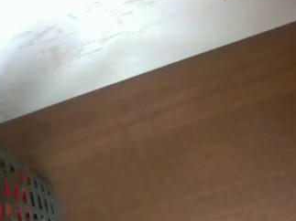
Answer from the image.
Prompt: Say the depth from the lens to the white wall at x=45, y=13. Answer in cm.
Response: approx. 46.4 centimetres

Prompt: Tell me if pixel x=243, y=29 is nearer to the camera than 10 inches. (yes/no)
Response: no

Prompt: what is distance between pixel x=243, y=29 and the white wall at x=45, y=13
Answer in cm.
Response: approx. 37.9 centimetres

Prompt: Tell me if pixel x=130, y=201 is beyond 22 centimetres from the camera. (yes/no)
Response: yes

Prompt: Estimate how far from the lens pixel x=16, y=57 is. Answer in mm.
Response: approx. 527 millimetres

